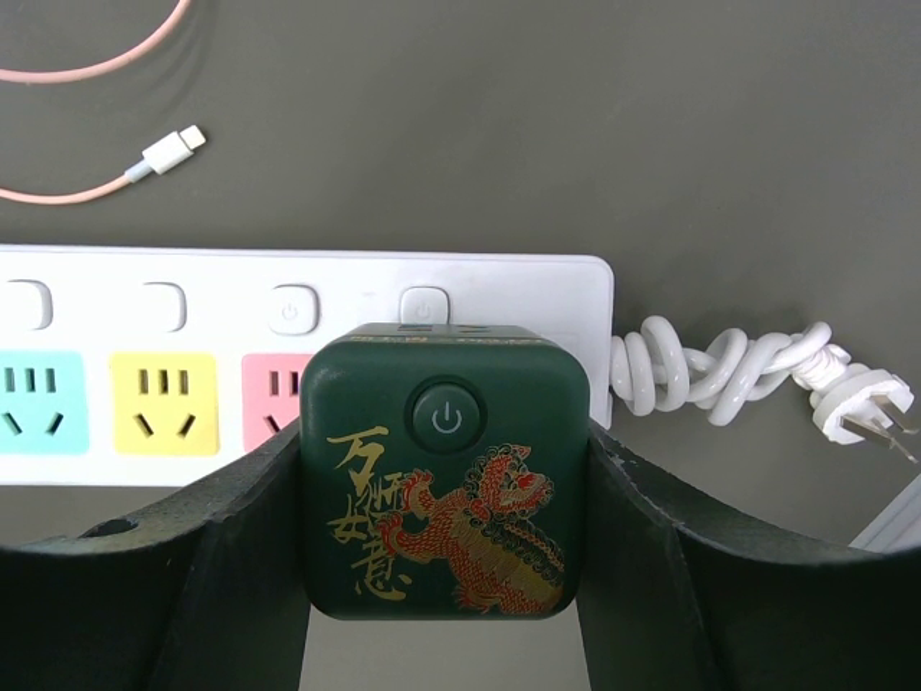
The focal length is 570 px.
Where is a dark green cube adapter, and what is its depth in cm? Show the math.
Position in the image: (446, 432)
Edges: (304, 471), (584, 471)
Apparent size = 584 − 304 = 280 px
Real size ≈ 5.6 cm
Distance from the camera = focal length × real size / apparent size = 570 × 5.6 / 280 = 11.4 cm
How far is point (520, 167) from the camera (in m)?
0.202
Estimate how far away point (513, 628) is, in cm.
22.5
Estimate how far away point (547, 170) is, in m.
0.202
